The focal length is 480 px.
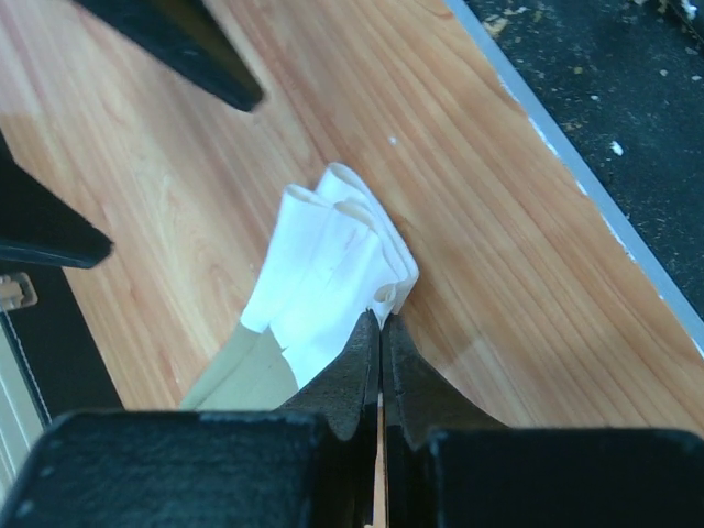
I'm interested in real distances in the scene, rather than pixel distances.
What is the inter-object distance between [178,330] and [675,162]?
0.846 feet

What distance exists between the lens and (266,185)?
20.6 centimetres

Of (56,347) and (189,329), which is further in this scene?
(56,347)

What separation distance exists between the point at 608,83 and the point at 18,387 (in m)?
0.420

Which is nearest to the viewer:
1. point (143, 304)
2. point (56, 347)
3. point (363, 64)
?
point (363, 64)

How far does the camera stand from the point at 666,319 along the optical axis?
4.43 inches

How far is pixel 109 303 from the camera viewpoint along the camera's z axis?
34.6 cm

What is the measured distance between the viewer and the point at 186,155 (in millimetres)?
243

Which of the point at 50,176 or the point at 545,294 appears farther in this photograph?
the point at 50,176

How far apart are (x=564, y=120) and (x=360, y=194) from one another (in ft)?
0.229

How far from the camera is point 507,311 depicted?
14.2 centimetres

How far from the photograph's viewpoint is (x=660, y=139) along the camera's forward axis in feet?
0.403

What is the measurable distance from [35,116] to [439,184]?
1.154 ft

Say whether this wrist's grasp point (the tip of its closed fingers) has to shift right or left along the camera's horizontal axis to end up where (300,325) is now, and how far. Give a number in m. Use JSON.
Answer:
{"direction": "left", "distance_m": 0.030}

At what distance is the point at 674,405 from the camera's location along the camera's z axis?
0.377ft

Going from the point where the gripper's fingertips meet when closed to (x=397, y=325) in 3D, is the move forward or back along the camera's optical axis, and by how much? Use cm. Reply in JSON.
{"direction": "back", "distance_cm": 1.9}

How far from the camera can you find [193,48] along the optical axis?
0.374 feet

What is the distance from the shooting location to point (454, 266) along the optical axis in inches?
5.95

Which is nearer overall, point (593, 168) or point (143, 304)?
point (593, 168)

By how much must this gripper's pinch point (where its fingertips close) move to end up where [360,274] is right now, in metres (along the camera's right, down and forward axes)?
(-0.007, -0.015, 0.019)

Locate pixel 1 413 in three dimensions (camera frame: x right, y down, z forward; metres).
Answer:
(-0.291, 0.125, 0.414)

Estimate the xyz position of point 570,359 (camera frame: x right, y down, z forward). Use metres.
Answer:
(0.062, 0.027, 0.131)

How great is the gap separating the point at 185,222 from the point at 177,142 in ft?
0.134

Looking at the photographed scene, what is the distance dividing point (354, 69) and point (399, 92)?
0.021 metres

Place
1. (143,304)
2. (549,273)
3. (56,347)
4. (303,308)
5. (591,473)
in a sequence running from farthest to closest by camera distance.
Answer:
1. (56,347)
2. (143,304)
3. (303,308)
4. (549,273)
5. (591,473)

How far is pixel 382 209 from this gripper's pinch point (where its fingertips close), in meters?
0.041

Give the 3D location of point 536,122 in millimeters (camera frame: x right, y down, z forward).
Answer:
(50, -39, 126)
